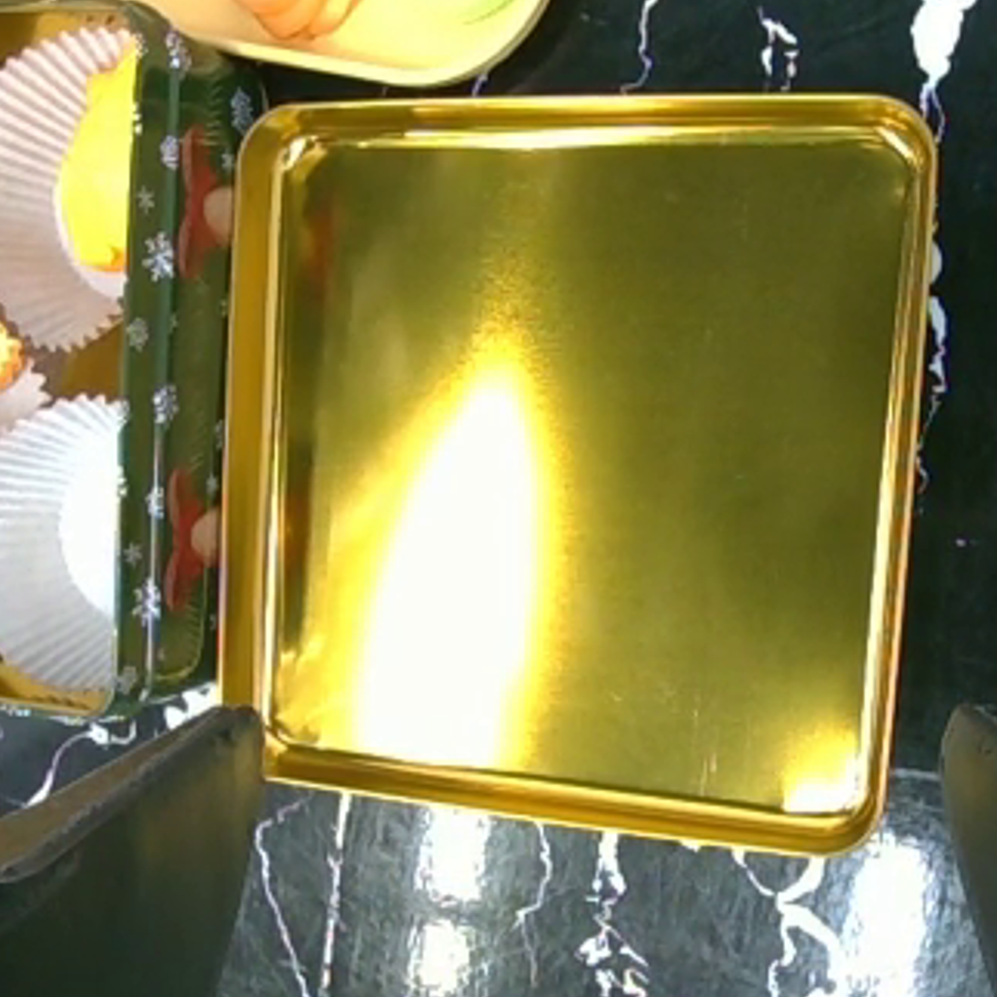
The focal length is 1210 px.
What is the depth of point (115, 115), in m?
0.299
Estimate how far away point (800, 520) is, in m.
0.291
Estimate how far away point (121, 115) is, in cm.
29.7
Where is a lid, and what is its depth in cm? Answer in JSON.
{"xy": [575, 359], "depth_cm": 30.2}
